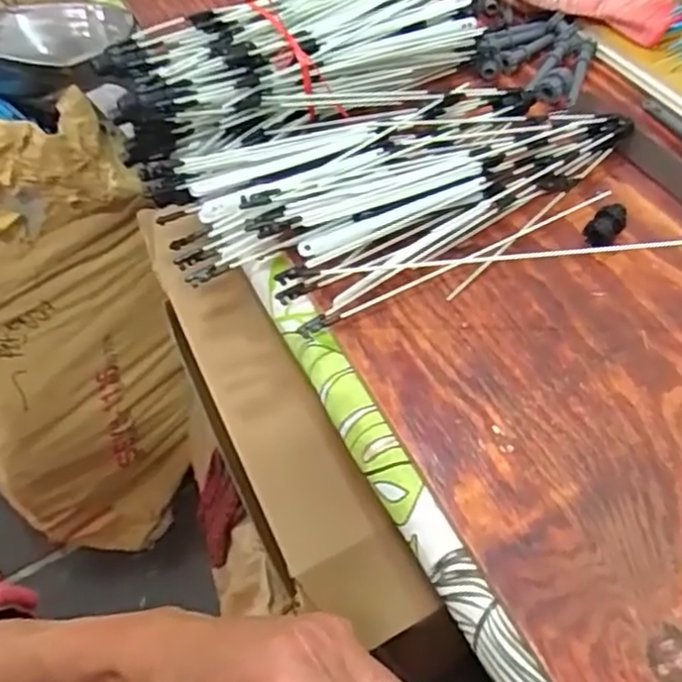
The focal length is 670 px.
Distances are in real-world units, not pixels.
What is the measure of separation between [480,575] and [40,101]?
66.2 cm

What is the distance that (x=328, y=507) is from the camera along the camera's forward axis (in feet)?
1.81

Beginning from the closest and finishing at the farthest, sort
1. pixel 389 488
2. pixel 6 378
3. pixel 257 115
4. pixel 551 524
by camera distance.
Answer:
pixel 551 524 → pixel 389 488 → pixel 257 115 → pixel 6 378

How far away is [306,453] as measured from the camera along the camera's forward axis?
22.39 inches

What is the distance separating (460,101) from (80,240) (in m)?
0.47

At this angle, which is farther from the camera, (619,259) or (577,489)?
(619,259)

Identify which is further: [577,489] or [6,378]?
[6,378]

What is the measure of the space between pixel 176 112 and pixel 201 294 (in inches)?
7.37

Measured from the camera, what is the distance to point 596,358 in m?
0.44

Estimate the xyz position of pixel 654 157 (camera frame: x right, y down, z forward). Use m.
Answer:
(0.270, -0.158, 0.531)

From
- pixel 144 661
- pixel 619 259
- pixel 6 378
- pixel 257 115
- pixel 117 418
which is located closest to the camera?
pixel 144 661

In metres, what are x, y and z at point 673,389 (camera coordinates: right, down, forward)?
(0.219, 0.032, 0.417)

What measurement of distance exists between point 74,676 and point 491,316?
0.30 metres

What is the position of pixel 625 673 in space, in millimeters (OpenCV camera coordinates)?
(144, 166, 336)

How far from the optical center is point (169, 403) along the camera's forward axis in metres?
1.15

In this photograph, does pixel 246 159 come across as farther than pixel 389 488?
Yes

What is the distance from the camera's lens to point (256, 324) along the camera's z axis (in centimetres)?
63.7

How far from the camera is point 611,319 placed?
1.485 feet

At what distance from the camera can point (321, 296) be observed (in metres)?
0.50

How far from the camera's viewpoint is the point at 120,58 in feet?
1.72

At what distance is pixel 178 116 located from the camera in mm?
523

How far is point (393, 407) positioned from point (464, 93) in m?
0.28

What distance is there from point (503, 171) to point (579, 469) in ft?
0.76
